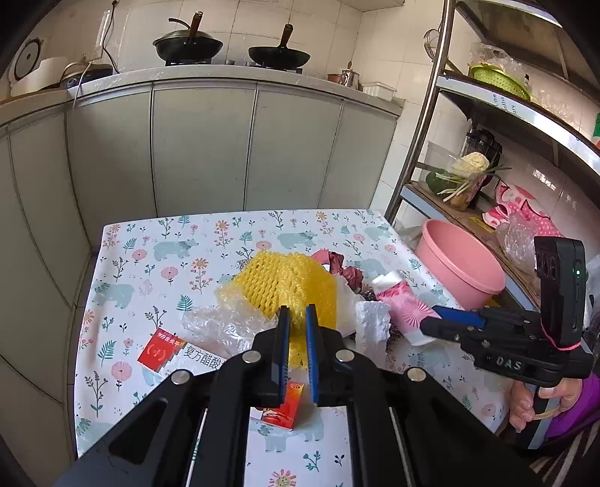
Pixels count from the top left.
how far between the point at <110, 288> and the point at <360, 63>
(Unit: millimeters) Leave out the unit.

1730

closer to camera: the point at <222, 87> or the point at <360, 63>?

point at <222, 87>

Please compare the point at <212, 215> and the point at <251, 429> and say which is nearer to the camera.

point at <251, 429>

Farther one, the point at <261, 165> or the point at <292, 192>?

point at <292, 192>

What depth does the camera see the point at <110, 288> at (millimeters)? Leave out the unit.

208

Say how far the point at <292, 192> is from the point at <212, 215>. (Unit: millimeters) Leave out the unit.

782

